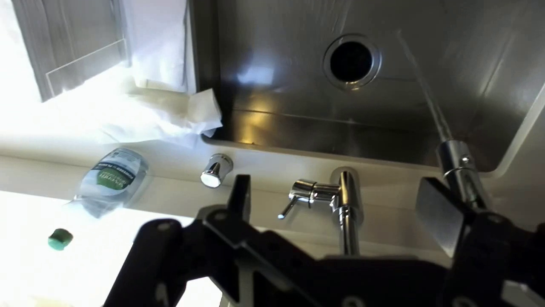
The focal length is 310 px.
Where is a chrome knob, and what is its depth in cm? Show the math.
Pixel: (219, 167)
Opposite edges: (204, 185), (227, 155)
Size in the image = √((227 - 204)² + (185 - 155)²) = 38 px
True size ≈ 7.3 cm
Depth = focal length · true size / size in the image = 310 · 7.3 / 38 = 59.6 cm
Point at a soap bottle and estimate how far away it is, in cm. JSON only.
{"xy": [111, 176], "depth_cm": 56.4}
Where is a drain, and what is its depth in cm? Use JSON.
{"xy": [350, 62], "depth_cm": 66.1}
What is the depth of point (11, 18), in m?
0.331
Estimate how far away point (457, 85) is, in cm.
65.8
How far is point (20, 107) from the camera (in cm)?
61.2
